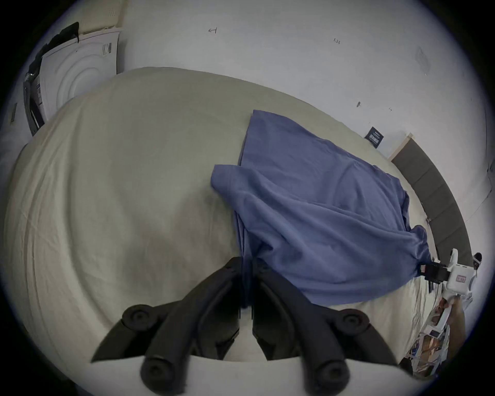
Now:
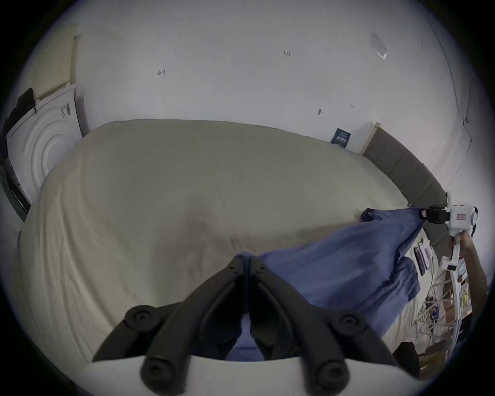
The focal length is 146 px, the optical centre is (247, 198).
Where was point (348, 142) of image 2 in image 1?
[380, 145]
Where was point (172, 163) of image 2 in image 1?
[211, 94]
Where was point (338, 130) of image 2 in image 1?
[372, 129]
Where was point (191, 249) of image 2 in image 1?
[217, 150]
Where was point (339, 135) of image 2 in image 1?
[373, 134]
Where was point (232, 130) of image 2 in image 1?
[272, 94]
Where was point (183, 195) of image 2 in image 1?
[219, 112]
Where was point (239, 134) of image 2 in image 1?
[280, 97]
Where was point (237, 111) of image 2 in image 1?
[278, 81]
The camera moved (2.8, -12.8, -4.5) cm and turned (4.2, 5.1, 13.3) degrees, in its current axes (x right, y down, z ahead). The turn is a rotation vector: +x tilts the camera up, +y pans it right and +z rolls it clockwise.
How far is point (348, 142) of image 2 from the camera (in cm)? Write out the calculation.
Same point in image 1: (380, 145)
Lens distortion: too large to triangulate
Depth: about 99.6 cm
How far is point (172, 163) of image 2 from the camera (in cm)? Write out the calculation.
Same point in image 1: (211, 94)
Lens distortion: too large to triangulate
Depth: about 38.2 cm
